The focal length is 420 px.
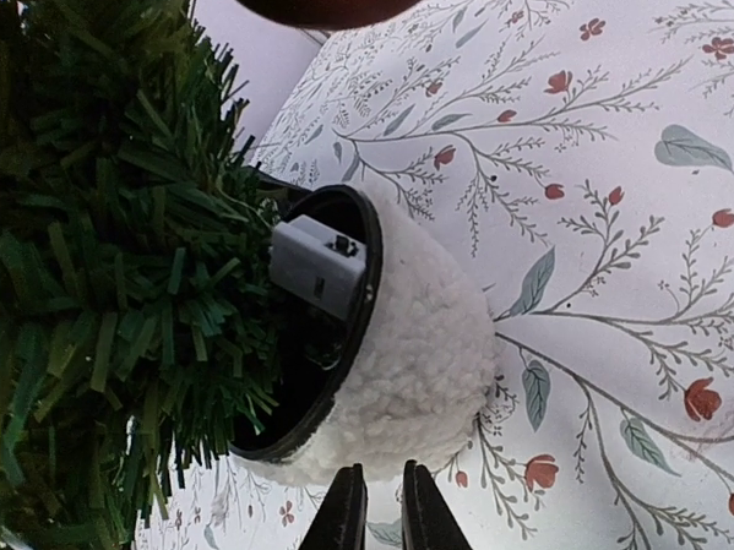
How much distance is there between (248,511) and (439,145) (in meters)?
0.247

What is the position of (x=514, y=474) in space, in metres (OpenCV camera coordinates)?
(0.047, 0.064, 0.118)

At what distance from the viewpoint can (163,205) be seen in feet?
0.281

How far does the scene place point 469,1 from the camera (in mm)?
278

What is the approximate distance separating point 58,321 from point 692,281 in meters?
0.159

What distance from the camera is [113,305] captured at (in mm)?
75

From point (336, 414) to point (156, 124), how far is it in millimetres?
82

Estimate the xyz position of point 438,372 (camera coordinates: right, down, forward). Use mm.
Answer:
(21, 29, 121)

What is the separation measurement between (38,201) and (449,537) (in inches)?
3.88

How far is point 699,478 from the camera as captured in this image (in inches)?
2.94

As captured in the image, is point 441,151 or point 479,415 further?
point 441,151

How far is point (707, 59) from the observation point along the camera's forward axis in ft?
0.360

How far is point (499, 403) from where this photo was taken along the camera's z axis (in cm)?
13.4

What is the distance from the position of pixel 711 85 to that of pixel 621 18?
71mm

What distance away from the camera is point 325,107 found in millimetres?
417

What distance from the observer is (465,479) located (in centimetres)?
13.1

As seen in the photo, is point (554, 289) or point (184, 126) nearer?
point (184, 126)

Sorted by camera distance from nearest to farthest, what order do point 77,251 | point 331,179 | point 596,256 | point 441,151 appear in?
point 77,251, point 596,256, point 441,151, point 331,179

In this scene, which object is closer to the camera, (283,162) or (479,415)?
(479,415)

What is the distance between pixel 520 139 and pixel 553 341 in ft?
0.325

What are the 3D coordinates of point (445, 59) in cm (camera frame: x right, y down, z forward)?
(5.5, -15.2, 26.5)

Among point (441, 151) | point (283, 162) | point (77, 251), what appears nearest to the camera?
point (77, 251)

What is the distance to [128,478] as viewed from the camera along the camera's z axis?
0.079 meters
